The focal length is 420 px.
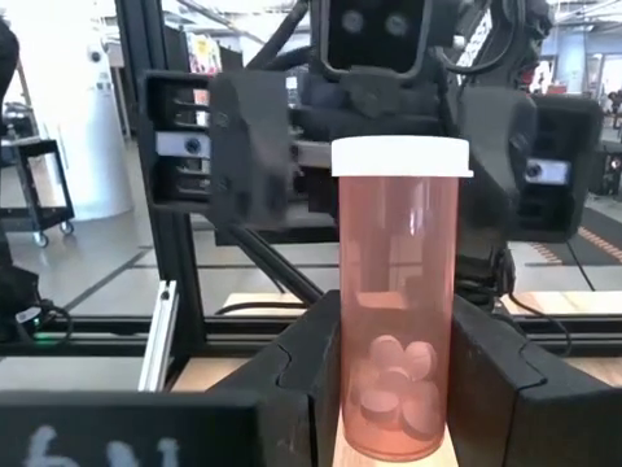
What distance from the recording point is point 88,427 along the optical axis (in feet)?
0.124

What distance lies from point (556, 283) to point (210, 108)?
2.881 metres

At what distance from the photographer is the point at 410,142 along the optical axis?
76 millimetres

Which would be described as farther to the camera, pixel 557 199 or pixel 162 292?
pixel 162 292

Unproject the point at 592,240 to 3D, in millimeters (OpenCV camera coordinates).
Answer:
(2224, 56, 3120)

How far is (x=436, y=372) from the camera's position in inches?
3.30

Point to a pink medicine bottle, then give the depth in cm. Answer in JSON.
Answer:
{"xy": [398, 299], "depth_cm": 8.1}

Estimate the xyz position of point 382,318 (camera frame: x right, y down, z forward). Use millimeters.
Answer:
(14, 17, 82)

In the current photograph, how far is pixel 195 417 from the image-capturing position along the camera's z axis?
0.036 m

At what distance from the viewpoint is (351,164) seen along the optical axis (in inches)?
3.17

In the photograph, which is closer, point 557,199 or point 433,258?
point 433,258

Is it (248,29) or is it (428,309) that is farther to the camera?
(248,29)

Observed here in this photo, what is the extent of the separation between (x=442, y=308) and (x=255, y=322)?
0.507 meters

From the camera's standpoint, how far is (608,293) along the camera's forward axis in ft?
2.042

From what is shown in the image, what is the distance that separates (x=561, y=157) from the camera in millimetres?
164

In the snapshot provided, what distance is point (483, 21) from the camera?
1.211ft

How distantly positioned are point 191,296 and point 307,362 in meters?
0.473

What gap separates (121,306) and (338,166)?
2622mm
